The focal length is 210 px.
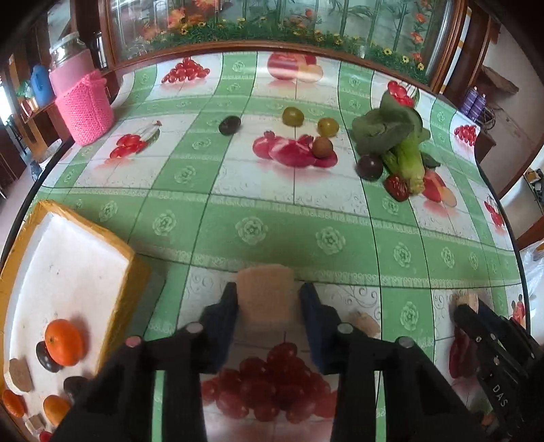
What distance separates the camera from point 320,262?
0.141 m

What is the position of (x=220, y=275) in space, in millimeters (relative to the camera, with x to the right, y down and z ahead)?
(-32, 27, 132)

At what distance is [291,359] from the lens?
0.357 feet

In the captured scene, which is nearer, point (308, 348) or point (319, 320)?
point (319, 320)

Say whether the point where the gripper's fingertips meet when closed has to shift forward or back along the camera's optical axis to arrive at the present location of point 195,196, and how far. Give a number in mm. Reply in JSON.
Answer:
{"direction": "forward", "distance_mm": 31}

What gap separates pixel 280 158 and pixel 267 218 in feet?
0.232

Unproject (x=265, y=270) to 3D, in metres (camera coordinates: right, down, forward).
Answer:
(-0.002, 0.019, 0.110)

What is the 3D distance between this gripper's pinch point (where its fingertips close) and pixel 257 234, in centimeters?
4.0

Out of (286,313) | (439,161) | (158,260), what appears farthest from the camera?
(439,161)

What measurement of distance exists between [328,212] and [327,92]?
9.25 inches

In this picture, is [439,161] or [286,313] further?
[439,161]

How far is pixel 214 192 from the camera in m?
0.165

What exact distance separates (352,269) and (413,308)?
0.064m

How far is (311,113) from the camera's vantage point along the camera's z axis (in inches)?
9.70

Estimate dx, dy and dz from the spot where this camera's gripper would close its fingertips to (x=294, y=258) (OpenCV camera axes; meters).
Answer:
(0.018, -0.018, 0.010)

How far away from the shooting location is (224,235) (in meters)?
0.146

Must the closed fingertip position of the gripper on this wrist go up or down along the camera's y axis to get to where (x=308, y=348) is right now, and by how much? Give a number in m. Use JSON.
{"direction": "down", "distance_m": 0.035}

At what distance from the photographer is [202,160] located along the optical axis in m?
0.184

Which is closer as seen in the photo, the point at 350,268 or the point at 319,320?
the point at 319,320

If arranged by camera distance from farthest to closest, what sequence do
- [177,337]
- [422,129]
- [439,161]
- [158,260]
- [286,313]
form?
1. [439,161]
2. [422,129]
3. [158,260]
4. [286,313]
5. [177,337]

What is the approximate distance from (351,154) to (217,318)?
20.8 cm

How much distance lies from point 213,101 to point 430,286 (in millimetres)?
344

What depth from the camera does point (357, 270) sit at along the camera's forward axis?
0.140 m

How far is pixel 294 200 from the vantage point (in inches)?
6.57

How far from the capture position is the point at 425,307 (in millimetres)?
127

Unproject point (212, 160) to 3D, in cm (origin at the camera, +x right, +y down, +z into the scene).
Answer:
(-5.3, -7.0, 18.4)

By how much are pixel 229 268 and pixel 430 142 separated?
38.3 cm
